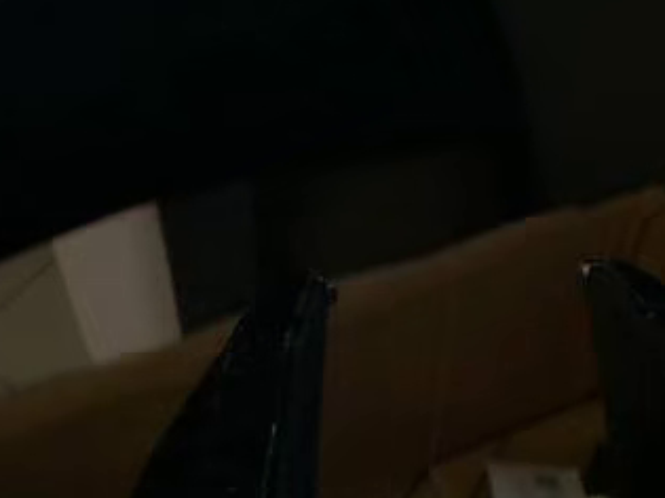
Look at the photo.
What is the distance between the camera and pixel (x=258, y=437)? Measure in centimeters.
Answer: 7.9 cm
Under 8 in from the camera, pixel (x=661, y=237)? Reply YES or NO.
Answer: NO
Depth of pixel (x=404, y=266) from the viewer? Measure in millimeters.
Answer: 387 mm
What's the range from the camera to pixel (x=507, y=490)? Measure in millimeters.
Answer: 481 mm
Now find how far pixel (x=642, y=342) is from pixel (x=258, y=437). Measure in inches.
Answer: 1.6 in
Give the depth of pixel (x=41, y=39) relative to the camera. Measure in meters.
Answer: 0.404 m
